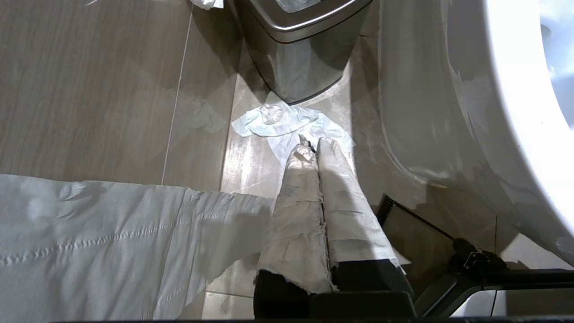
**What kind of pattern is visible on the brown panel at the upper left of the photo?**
A wood-grain pattern

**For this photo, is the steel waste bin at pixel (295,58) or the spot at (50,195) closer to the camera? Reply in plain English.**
The spot at (50,195) is the nearer one.

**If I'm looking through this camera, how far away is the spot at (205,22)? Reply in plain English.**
Somewhere near 45.4 centimetres.

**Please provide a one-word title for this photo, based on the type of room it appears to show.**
Bathroom

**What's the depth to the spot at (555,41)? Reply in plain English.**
Approximately 42.1 centimetres.

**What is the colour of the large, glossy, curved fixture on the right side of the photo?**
The glossy, curved fixture is white.

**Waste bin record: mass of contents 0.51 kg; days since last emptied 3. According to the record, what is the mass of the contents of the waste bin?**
0.51 kg

